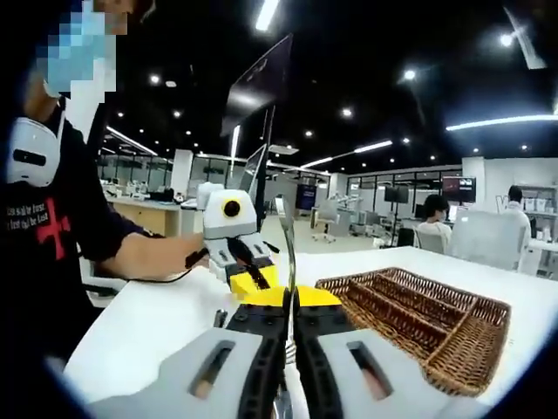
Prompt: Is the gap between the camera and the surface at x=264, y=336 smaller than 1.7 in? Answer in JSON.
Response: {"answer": false}

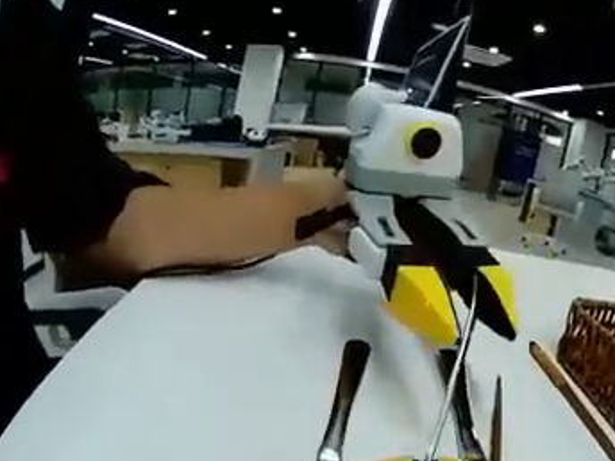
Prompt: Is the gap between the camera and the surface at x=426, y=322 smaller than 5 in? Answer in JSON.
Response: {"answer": false}

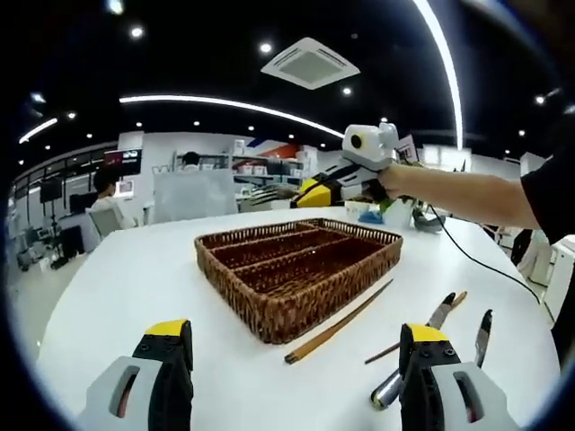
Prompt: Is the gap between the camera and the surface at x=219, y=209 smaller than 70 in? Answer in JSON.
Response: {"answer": true}

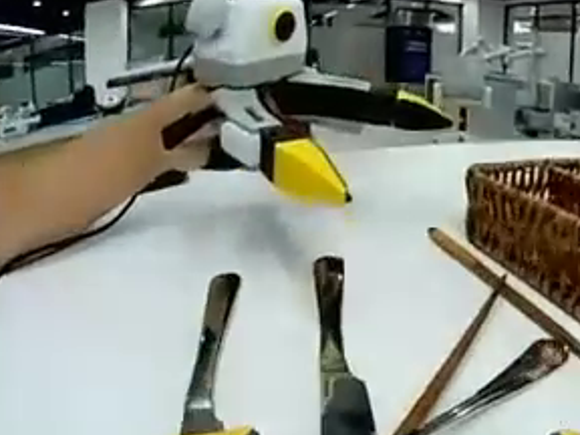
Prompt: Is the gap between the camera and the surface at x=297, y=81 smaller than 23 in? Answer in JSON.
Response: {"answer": true}

